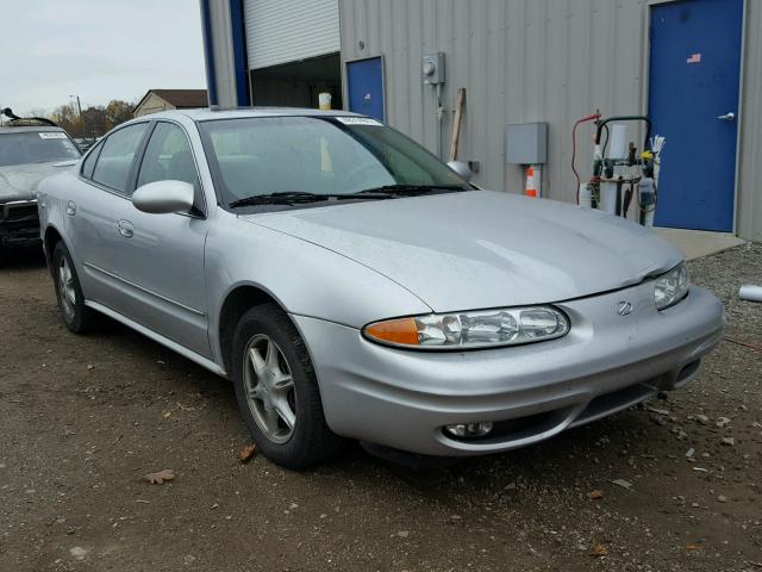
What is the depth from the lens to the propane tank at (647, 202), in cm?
533.2
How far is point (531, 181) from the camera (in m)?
8.81
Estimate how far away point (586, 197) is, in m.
5.67
